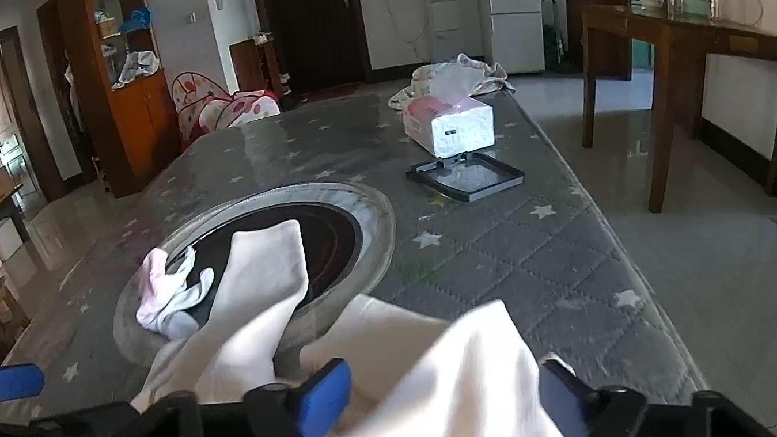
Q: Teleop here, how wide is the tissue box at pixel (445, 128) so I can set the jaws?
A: In reality, the tissue box at pixel (445, 128) is 67 millimetres wide.
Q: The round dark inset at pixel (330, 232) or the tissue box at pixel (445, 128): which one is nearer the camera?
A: Depth-wise, of the round dark inset at pixel (330, 232) and the tissue box at pixel (445, 128), the nearer is the round dark inset.
